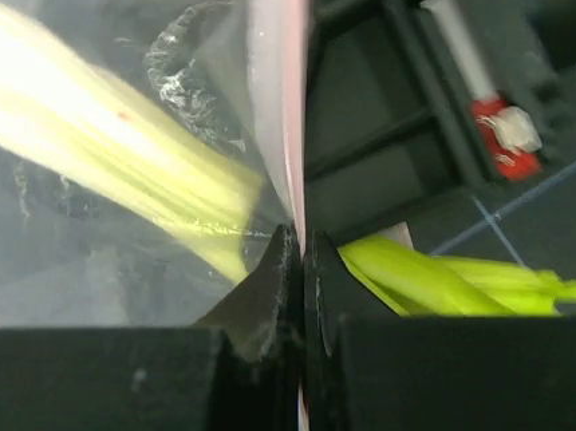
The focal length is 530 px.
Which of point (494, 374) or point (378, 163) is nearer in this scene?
point (494, 374)

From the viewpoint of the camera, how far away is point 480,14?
110mm

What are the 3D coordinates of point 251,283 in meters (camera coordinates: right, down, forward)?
(-0.007, 0.013, 0.104)

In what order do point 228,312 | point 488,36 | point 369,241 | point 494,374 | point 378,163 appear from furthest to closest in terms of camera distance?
point 369,241, point 378,163, point 488,36, point 228,312, point 494,374

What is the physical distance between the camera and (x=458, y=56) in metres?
0.120

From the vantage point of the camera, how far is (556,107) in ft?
0.369

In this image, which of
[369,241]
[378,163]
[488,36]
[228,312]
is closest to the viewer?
[228,312]

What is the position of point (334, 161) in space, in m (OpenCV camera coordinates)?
(0.013, -0.015, 0.147)

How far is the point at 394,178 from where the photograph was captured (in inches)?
5.57

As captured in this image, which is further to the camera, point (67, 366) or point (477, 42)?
point (477, 42)

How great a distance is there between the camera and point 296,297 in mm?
99

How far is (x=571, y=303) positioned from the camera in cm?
29.0

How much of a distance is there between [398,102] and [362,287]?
60 mm

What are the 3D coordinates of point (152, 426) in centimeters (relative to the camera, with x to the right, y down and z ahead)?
(-0.8, 1.2, 3.2)

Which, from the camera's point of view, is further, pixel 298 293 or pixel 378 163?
pixel 378 163

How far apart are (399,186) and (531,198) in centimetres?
20.3

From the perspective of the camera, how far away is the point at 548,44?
123 millimetres

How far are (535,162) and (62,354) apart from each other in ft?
0.359

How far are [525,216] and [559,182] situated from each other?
0.095ft

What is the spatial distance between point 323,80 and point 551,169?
0.715 ft

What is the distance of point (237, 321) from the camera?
0.085 metres

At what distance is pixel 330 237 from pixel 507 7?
2.93 inches

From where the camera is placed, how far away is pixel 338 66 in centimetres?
14.6
